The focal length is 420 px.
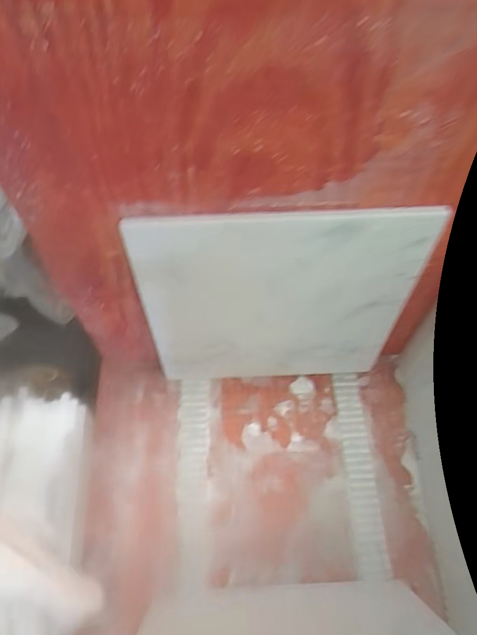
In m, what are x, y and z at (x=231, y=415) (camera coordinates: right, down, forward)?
(-0.010, 0.141, 0.613)

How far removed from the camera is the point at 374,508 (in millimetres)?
561

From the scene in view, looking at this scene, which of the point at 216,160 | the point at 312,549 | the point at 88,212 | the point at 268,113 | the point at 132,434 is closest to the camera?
the point at 268,113

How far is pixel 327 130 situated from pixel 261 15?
0.309ft

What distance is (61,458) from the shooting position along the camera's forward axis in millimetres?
493

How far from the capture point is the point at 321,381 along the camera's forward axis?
0.63 m

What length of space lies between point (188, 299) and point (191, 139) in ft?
0.64

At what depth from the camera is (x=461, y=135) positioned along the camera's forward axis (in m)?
0.34

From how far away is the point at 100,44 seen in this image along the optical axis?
0.891 ft

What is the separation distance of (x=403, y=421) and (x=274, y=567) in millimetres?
265

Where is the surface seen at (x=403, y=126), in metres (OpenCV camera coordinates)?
(0.127, -0.148, 0.327)

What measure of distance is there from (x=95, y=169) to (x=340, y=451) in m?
0.47

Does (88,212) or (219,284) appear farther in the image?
(219,284)

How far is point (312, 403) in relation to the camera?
2.029 feet

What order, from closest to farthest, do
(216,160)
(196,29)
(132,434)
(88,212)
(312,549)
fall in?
(196,29)
(216,160)
(88,212)
(312,549)
(132,434)

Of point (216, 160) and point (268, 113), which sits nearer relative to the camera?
point (268, 113)

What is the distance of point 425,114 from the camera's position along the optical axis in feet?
1.05

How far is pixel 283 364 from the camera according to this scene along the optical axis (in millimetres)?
604

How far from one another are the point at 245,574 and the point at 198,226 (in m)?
0.43

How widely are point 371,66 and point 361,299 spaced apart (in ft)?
0.85

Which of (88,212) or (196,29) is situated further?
(88,212)

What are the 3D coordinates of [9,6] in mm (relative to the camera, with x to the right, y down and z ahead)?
(-135, -183, 248)

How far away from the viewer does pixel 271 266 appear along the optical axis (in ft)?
1.45
